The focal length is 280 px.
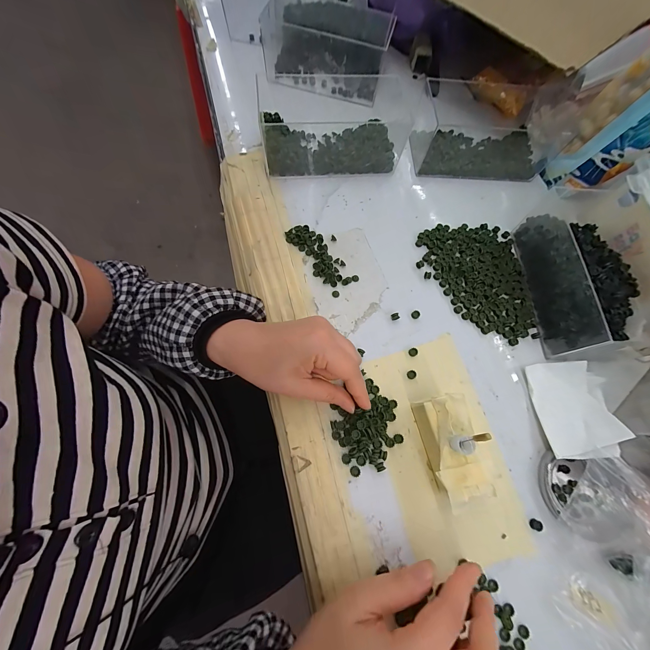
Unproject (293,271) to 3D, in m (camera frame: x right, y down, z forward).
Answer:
(-0.036, -0.060, 0.315)

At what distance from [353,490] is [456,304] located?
0.22m

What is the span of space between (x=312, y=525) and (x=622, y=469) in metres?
0.28

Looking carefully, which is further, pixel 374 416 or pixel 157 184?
pixel 157 184

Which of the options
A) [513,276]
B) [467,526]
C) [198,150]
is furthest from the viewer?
[198,150]

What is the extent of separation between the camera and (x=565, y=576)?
23.3cm

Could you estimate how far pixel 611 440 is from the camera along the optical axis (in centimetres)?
25.2

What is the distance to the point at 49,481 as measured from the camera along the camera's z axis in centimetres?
15.9

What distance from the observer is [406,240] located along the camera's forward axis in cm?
34.6

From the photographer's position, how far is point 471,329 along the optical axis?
31.0cm

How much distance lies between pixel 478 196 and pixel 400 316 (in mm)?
222

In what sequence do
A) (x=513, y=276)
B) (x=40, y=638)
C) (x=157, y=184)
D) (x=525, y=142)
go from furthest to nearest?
(x=157, y=184) → (x=525, y=142) → (x=513, y=276) → (x=40, y=638)

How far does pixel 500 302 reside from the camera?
0.32 m

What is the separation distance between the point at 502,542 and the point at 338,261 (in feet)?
1.01

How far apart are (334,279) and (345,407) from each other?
0.472ft

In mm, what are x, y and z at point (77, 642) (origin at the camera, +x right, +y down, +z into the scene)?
(-142, 183, 159)

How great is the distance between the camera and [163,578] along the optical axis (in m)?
0.27

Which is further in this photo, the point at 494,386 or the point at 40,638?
the point at 494,386

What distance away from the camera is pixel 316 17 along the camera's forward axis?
1.435 ft

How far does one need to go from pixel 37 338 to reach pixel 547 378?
42.7 cm

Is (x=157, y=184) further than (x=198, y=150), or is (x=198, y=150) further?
(x=157, y=184)

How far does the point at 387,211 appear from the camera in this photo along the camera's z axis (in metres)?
0.36

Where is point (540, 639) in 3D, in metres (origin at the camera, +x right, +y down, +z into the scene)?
(0.170, 0.249, 0.219)
